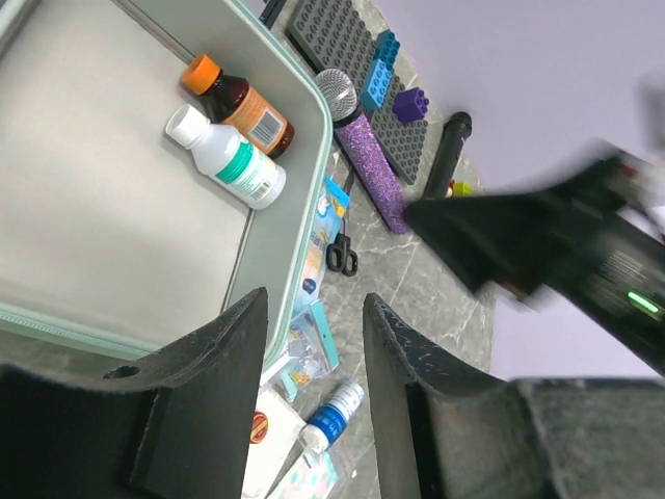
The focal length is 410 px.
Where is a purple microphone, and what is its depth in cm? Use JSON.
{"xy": [354, 134], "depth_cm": 48.5}
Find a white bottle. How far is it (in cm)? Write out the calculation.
Position in the image: (224, 156)
Edges: (174, 113), (275, 198)
Apparent span = sqrt((275 - 174)^2 + (198 - 113)^2) = 132 px
True span ≈ 10.4 cm
Distance from the camera = focal length * true span / apparent span = 410 * 10.4 / 132 = 32.3 cm
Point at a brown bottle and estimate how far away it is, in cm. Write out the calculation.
Position in the image: (234, 103)
Edges: (191, 62), (282, 153)
Apparent span = sqrt((282 - 191)^2 + (153 - 62)^2) = 129 px
True span ≈ 10.2 cm
Distance from the camera = focal length * true span / apparent span = 410 * 10.2 / 129 = 32.4 cm
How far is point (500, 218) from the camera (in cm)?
22.4
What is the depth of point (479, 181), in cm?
90.8
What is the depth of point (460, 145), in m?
0.739
